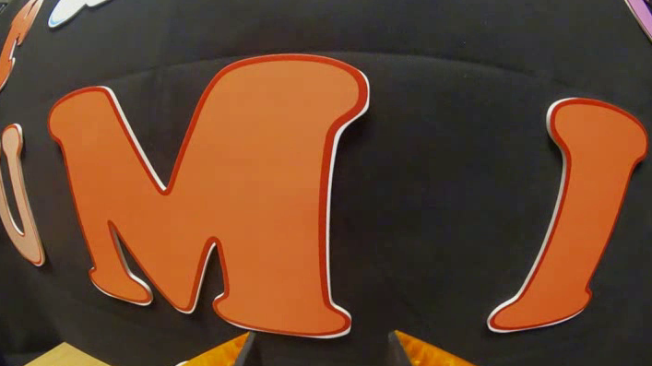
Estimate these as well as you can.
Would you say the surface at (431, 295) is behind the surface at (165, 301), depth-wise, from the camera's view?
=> nope
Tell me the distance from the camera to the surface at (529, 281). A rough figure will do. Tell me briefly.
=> Depth: 23 centimeters.
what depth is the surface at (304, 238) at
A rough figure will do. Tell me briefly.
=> It's 23 centimeters away.
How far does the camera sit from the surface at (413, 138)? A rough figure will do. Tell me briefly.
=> Somewhere near 21 centimeters.
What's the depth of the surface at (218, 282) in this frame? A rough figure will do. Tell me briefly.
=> 25 centimeters from the camera.
